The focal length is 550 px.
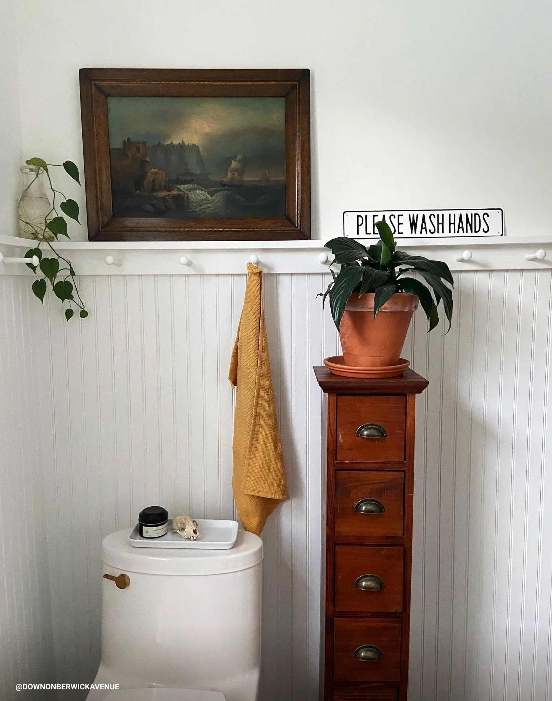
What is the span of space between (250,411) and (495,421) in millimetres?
664

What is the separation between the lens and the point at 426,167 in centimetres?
144

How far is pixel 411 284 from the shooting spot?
1.17m

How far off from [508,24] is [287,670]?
6.01 feet

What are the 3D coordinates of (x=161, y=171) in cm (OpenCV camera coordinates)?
(-30, -47, 143)

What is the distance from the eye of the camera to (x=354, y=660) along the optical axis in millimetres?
1248

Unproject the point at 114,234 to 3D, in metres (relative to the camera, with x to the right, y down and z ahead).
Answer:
(-0.42, -0.30, 1.44)

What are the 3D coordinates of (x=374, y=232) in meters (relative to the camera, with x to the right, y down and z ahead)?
(0.26, -0.31, 1.44)

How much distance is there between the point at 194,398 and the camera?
1494 mm

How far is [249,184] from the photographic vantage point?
1.43 metres

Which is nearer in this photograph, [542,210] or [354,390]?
[354,390]

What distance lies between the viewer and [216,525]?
1.41 meters

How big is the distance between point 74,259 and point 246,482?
74 centimetres

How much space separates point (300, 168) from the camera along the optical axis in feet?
4.64

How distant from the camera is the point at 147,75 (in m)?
1.39

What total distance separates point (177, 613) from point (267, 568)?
32 centimetres

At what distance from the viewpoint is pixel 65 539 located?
5.02ft

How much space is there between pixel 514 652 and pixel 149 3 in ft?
6.51

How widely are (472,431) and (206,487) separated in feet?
2.43

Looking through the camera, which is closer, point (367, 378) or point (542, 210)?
point (367, 378)
